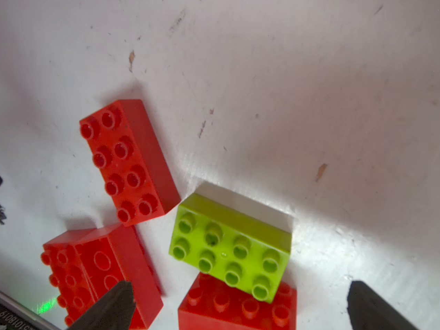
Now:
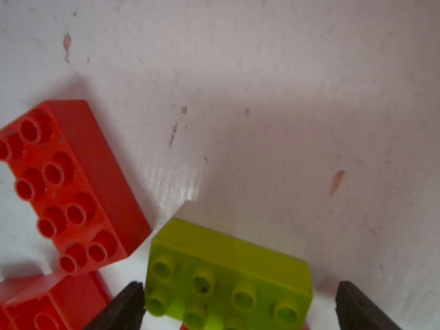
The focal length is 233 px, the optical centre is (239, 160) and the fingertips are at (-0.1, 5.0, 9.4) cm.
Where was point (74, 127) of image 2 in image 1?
[134, 119]
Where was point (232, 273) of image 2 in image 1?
[234, 233]
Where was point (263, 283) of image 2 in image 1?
[257, 240]
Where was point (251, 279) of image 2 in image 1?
[247, 239]
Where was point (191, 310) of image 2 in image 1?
[203, 257]
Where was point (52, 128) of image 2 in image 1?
[121, 119]
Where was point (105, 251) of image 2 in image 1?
[150, 208]
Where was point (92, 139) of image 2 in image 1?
[145, 128]
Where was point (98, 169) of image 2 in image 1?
[148, 150]
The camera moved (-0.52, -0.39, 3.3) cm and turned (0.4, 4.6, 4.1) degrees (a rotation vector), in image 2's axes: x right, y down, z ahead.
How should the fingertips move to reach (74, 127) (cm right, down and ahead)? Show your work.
Match in image 1: (134, 119)
Lens distortion: small
Corrected for the turn = (134, 119) rotated by (-0.4, -4.6, -4.1) degrees = (108, 128)
Shift in x = 108 - 74 = 34 px
Pixels from centre = 108 - 239 = -131 px
Depth = (focal length * move right - pixels from centre * move ahead) / shift = (233 * (-0.52) - (-131) * 3.3) / 34 = (-121.16 - (-432.3)) / 34 = 311.14 / 34 = 9.2 cm
Right of the camera = (x - centre x) * depth / focal length = (74 - 239) * 9.2 / 233 = -6.5 cm
Down from the camera = (y - centre y) * depth / focal length = (127 - 160) * 9.2 / 233 = -1.3 cm
From the fingertips = (right, down, depth) - fingertips = (-6.5, -1.3, 9.2) - (-0.1, 5.0, 9.4) = (-6.4, -6.3, -0.2) cm
Between the fingers? no
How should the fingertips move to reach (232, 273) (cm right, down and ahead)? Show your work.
Match in image 1: (234, 233)
Lens distortion: small
Corrected for the turn = (234, 233) rotated by (-0.4, -4.6, -4.1) degrees = (221, 236)
Shift in y = 236 - 273 = -37 px
Pixels from centre = 236 - 160 = 76 px
Depth = (focal length * move down - pixels from centre * move ahead) / shift = (233 * (-0.39) - 76 * 3.3) / (-37) = (-90.87 - 250.8) / (-37) = -341.67 / (-37) = 9.2 cm
Right of the camera ~ -0.3 cm
Down from the camera ~ 4.2 cm
From the fingertips = (right, down, depth) - fingertips = (-0.3, 4.2, 9.2) - (-0.1, 5.0, 9.4) = (-0.2, -0.8, -0.2) cm
Between the fingers? yes
